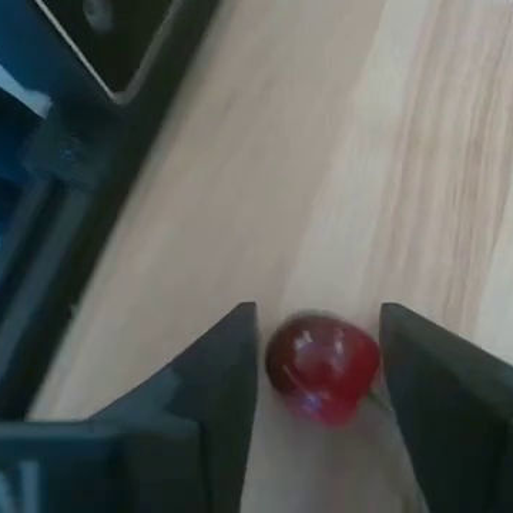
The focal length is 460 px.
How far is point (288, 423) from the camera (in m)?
0.106
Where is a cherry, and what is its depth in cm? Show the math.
Pixel: (322, 351)
Edge pixels: (268, 345), (370, 387)
Size in pixels = √((370 - 268)² + (387 - 345)²) = 110 px
Actual size ≈ 2.2 cm
Distance from the camera = focal length × actual size / size in pixels = 460 × 2.2 / 110 = 9.2 cm
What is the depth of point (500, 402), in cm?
6.4
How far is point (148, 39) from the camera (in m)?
0.124
